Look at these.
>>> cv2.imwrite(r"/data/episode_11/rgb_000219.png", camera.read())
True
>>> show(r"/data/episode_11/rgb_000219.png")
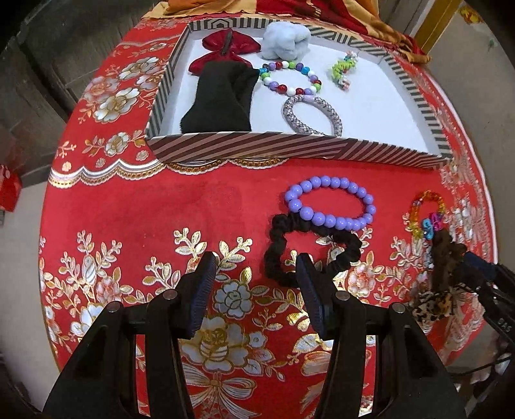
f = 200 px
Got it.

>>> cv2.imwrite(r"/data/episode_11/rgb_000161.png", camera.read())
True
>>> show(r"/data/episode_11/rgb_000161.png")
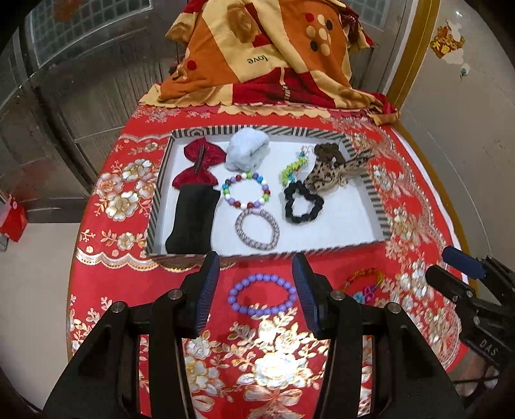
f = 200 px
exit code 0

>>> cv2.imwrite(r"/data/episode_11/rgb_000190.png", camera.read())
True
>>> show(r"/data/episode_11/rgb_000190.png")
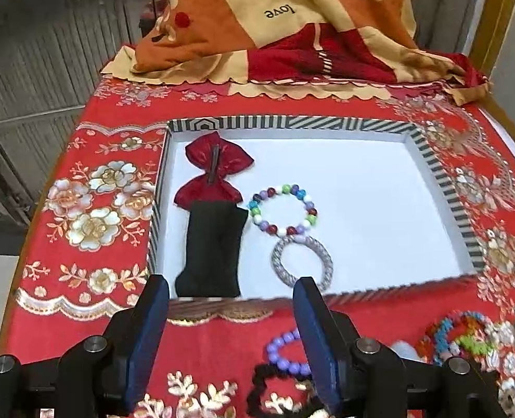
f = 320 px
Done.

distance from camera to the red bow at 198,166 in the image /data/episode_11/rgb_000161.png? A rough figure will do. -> 29 centimetres
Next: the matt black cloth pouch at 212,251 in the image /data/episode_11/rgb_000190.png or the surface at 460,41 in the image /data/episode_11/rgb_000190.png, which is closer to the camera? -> the matt black cloth pouch at 212,251 in the image /data/episode_11/rgb_000190.png
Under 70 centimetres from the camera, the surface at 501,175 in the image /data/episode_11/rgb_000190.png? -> yes
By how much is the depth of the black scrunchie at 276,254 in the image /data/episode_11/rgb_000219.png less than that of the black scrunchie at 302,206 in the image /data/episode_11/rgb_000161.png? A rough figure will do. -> 16 centimetres
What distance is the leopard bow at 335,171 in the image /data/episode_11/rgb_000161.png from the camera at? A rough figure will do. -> 31 centimetres
